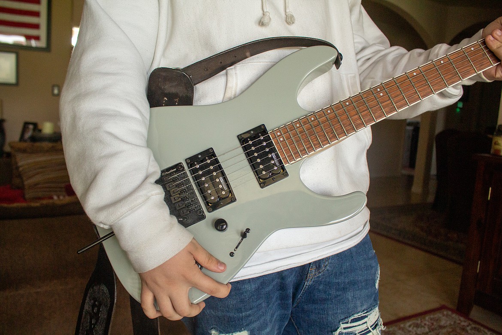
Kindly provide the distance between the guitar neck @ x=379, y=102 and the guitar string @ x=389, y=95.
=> 20 millimetres.
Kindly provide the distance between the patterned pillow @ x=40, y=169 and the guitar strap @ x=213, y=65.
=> 1747 millimetres.
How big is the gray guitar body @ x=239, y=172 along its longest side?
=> 431 millimetres.
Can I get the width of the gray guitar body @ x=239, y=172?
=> 300 millimetres.
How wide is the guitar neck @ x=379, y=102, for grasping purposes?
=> 50 millimetres.
